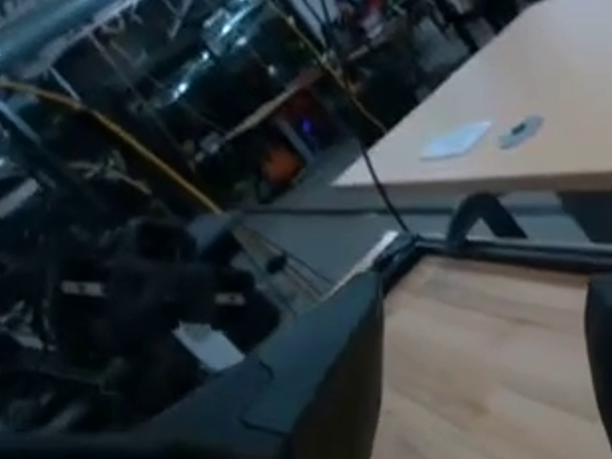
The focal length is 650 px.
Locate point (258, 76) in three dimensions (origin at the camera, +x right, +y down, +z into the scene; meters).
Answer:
(-0.377, -1.256, 5.389)

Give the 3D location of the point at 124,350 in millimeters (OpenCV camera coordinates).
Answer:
(-157, 106, 620)

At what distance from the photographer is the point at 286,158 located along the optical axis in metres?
5.43

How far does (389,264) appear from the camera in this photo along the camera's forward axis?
88.1cm

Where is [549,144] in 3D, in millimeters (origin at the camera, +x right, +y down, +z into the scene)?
(296, -103, 749)

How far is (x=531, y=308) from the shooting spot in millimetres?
584

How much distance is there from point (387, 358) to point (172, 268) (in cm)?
24.6

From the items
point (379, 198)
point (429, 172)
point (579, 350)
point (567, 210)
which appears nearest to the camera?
point (579, 350)

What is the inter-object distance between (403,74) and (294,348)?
478.2 centimetres

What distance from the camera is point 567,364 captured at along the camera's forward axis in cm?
48.3

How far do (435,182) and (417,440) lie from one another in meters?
0.48

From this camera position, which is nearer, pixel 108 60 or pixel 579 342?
pixel 579 342

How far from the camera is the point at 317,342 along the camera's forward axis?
0.08 metres

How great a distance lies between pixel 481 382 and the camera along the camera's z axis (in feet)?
1.81

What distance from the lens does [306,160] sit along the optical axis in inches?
212.87

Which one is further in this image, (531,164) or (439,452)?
(531,164)

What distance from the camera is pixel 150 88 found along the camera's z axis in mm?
5467

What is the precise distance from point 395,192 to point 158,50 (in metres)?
4.74

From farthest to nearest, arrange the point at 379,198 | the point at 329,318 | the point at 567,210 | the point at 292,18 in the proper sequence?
the point at 292,18
the point at 379,198
the point at 567,210
the point at 329,318

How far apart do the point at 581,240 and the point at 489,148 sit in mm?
325

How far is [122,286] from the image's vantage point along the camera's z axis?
0.63 m

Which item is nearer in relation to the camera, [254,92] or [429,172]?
[429,172]

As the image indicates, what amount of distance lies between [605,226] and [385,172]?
2.089 ft
